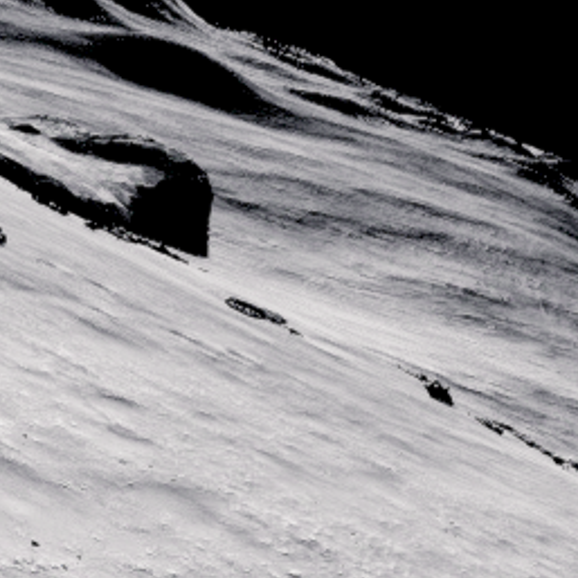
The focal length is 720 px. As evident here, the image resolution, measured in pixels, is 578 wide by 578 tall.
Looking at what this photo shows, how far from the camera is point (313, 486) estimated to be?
360 inches

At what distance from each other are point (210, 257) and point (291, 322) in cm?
2263

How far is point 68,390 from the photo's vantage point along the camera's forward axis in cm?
868

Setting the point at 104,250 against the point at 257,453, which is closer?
the point at 257,453

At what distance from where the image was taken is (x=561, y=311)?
214 ft

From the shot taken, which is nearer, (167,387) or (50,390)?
(50,390)

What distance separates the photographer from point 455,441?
1556cm

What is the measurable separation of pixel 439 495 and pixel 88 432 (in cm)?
579

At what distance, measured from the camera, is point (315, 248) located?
6389 centimetres

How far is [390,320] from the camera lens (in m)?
42.8

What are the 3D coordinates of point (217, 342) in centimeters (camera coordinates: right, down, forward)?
(-136, 118, 1480)

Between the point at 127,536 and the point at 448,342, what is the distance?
3633cm

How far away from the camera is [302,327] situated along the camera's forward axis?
2475cm

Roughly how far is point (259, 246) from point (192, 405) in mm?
49317

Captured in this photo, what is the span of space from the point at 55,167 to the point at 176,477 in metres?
37.3

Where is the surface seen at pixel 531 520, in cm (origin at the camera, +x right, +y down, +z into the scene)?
(426, 405, 1168)

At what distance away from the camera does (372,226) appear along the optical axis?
79148 mm

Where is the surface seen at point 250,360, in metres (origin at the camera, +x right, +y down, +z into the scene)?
(-0.69, 1.51, 14.49)

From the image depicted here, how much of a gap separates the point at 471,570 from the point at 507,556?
1258mm

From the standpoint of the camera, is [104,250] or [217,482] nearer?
[217,482]

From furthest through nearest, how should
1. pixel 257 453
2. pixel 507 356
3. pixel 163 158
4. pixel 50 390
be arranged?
pixel 163 158
pixel 507 356
pixel 257 453
pixel 50 390

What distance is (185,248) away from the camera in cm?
4641

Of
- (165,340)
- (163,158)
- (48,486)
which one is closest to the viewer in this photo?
(48,486)
